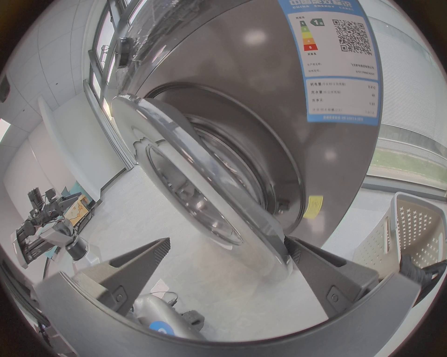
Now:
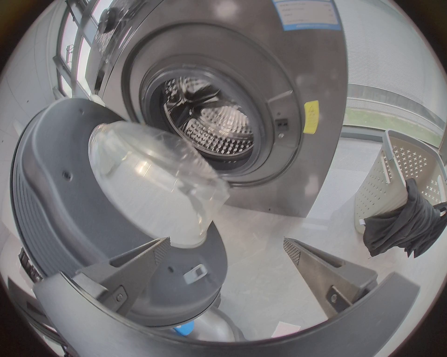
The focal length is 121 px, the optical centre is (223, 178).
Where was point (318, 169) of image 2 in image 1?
[313, 242]
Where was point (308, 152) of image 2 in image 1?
[304, 230]
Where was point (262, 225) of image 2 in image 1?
[254, 270]
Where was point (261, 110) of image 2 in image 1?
[265, 189]
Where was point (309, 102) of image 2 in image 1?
[314, 196]
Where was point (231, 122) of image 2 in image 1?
hidden
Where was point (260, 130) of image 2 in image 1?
[260, 204]
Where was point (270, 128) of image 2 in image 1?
[272, 204]
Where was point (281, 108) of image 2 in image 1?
[285, 192]
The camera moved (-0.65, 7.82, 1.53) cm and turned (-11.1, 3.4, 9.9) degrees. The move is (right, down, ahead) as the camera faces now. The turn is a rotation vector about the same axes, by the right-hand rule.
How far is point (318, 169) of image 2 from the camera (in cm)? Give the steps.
Same point in image 1: (313, 242)
Lens distortion: too large to triangulate
Estimated depth: about 21.5 cm
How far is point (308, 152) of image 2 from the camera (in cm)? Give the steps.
Same point in image 1: (304, 230)
Lens distortion: too large to triangulate
Estimated depth: about 19.4 cm
